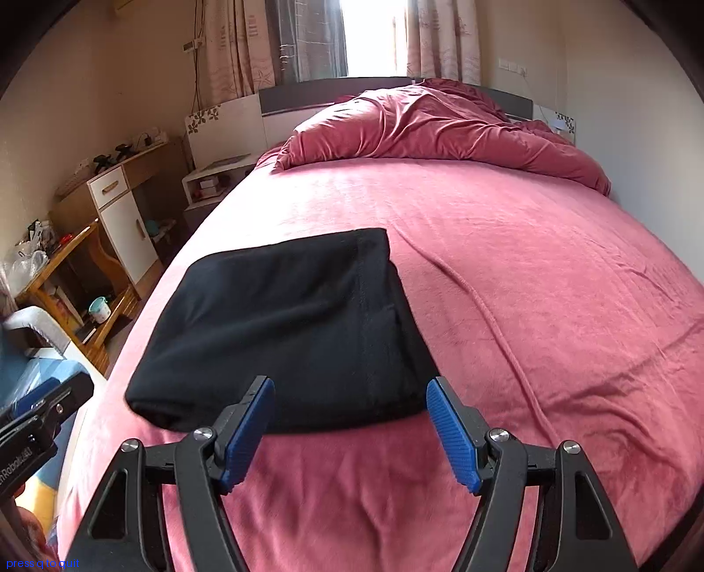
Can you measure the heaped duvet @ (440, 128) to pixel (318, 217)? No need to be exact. 71 cm
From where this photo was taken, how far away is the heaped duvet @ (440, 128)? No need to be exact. 84 cm
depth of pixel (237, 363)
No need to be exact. 21 cm
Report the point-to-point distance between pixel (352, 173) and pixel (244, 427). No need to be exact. 83 cm
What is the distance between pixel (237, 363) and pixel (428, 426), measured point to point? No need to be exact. 17 cm
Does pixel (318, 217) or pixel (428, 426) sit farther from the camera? pixel (318, 217)
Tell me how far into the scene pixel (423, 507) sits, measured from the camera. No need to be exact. 17 cm
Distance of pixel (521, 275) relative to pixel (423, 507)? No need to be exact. 35 cm
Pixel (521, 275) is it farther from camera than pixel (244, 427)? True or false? true
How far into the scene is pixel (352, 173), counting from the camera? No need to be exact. 78 cm
